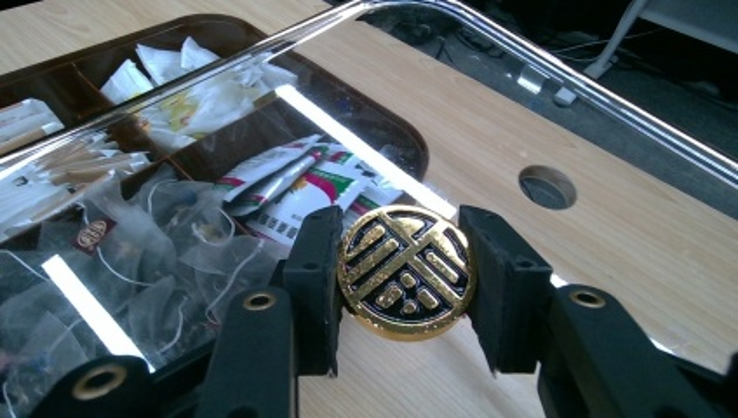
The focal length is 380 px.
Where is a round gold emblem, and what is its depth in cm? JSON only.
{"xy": [406, 274], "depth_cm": 8.8}
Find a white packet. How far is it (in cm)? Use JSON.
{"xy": [331, 185], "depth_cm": 23.6}
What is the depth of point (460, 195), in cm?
30.6
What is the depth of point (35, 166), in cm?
23.1
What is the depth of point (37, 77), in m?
0.261
